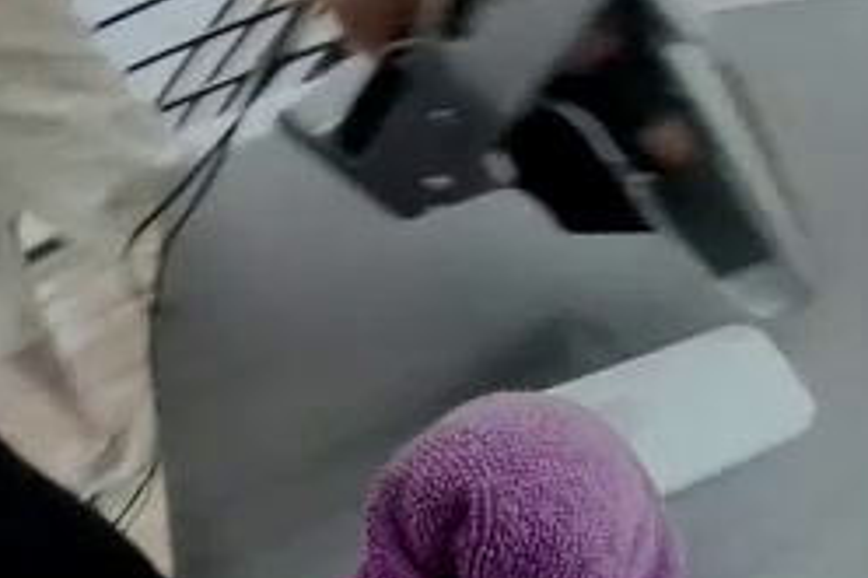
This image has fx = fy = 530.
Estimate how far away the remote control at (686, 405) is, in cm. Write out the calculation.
Physical span ≈ 5.1 cm
Edge pixels: (663, 347), (714, 474)
Span in pixels = √((714 - 663)² + (474 - 347)²) = 137 px
Depth = focal length × physical span / span in pixels = 530 × 5.1 / 137 = 19.7 cm
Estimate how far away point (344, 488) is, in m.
0.19
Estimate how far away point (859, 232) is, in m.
0.24
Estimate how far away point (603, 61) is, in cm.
11.4
